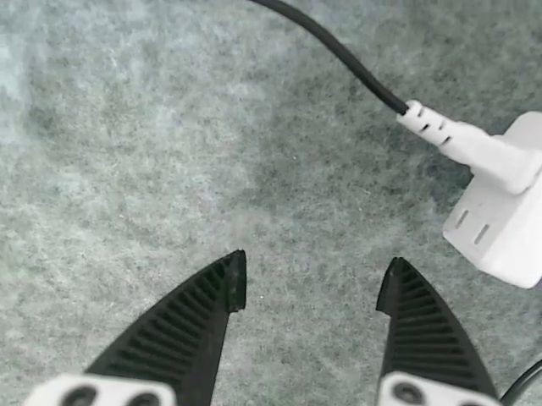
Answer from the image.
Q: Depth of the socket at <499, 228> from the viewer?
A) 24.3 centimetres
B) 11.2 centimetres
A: B
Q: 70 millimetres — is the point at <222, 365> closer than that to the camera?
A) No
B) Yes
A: A
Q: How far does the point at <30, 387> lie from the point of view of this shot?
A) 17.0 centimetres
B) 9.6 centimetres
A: A
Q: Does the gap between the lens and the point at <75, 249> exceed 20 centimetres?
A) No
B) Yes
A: A
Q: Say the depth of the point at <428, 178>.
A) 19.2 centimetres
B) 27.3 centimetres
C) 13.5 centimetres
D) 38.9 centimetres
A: C
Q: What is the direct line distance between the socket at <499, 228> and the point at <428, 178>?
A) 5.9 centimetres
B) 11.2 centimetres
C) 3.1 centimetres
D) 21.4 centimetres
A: C
